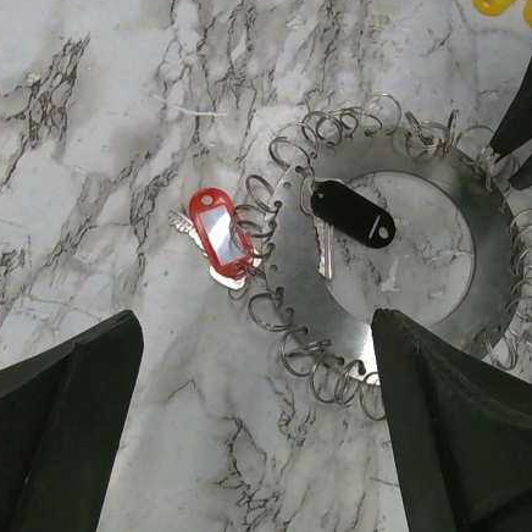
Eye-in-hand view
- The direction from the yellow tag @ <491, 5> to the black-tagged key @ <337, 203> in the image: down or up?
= down
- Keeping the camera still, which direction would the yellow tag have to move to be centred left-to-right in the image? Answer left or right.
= left
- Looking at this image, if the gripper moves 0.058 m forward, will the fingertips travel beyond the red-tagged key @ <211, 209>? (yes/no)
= No
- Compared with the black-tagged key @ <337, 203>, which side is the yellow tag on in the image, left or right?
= right
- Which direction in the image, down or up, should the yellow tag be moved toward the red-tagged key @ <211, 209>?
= down
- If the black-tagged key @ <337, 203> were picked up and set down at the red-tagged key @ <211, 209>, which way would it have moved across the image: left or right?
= left
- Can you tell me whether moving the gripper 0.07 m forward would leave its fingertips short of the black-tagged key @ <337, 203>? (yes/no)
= Yes
